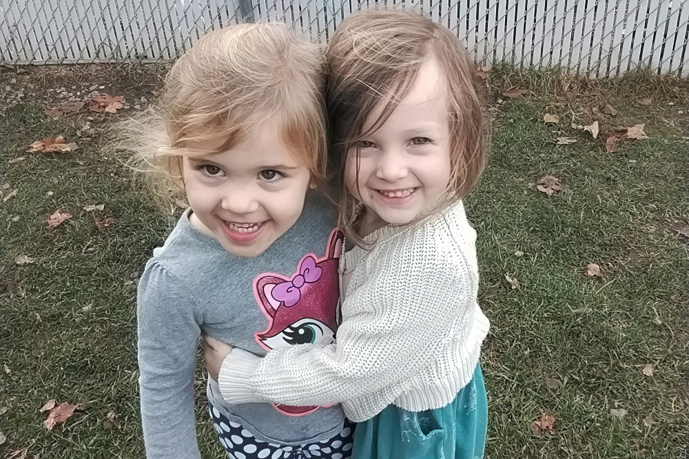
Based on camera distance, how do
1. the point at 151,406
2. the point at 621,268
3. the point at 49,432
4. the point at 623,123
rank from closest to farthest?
the point at 151,406, the point at 49,432, the point at 621,268, the point at 623,123

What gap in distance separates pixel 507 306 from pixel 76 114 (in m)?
3.65

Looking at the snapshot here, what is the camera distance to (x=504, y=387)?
2943mm

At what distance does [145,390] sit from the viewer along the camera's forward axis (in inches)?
55.9

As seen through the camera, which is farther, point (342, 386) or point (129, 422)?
point (129, 422)

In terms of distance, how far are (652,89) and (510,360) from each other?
2992 millimetres

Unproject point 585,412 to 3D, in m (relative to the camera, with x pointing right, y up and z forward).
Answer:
(1.09, -0.83, 2.81)

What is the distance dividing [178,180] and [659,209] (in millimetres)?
3368

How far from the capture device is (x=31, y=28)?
5.50m

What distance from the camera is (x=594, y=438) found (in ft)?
8.90

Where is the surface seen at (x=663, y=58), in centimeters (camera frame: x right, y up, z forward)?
(256, 137, 498)

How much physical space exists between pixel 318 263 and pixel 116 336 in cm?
212

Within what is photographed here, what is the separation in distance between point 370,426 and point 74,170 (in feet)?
11.6

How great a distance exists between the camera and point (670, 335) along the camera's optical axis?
3129 millimetres

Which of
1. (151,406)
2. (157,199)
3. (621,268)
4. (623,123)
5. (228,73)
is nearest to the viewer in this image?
(228,73)

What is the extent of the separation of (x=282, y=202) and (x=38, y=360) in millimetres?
2470

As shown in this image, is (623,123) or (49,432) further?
(623,123)

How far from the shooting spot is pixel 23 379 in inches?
121

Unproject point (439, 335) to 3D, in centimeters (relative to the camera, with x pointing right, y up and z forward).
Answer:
(21, -23, 136)

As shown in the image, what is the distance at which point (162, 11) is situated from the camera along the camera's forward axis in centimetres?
534

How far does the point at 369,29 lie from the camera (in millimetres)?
1290

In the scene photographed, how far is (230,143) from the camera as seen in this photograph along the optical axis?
116cm

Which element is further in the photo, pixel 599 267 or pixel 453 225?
pixel 599 267
